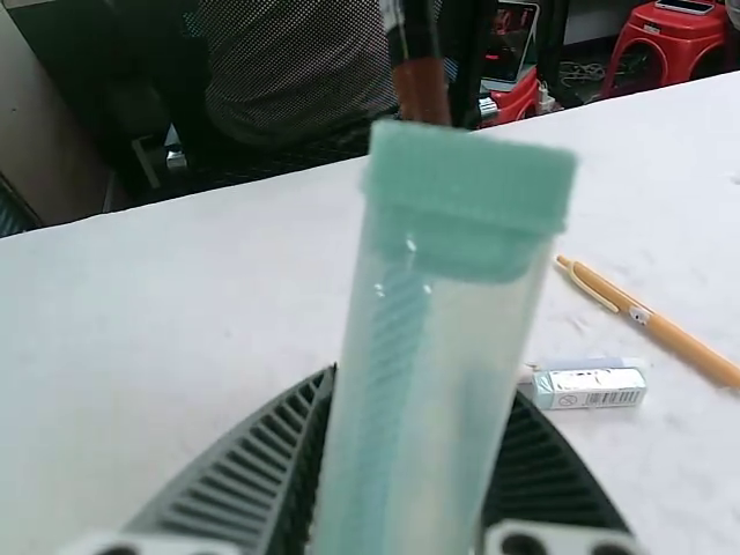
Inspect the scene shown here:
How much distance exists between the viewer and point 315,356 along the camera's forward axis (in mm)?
311

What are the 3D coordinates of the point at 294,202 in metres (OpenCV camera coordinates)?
(-0.050, -0.054, 0.407)

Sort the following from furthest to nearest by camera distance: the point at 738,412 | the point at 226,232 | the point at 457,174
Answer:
the point at 226,232, the point at 738,412, the point at 457,174

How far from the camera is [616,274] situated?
0.342 metres

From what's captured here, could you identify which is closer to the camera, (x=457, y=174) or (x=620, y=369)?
(x=457, y=174)

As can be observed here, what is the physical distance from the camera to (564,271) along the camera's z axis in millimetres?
348

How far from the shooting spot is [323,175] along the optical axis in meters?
0.428

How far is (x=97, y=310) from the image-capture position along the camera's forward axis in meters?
0.346

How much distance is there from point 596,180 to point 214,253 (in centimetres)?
29.2

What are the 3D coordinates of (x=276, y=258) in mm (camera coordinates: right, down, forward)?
(-57, -10, 368)

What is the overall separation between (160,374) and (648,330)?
28.9 centimetres

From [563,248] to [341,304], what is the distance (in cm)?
15.8

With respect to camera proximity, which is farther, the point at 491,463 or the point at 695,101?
the point at 695,101

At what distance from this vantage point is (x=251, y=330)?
327 mm

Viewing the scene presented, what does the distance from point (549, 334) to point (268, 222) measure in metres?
0.211

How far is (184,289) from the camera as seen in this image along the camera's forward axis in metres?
0.353

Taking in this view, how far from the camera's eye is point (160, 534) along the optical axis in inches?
3.96

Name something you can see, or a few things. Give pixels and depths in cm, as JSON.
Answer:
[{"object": "pale blue sleeve", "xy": [591, 384], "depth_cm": 28.3}]
